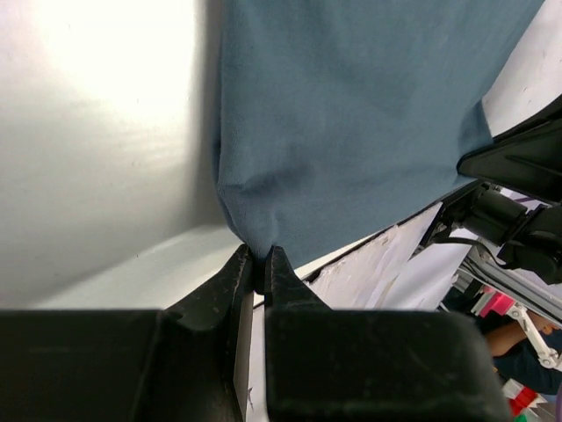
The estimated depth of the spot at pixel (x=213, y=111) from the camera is 13.2 cm.
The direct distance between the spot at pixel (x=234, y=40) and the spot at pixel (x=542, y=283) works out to 81.8 cm.
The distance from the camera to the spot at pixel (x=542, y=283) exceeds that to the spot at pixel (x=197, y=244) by 51.9 cm.
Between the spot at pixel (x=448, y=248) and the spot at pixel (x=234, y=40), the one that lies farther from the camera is the spot at pixel (x=448, y=248).
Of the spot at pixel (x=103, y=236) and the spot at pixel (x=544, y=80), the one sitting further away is the spot at pixel (x=544, y=80).
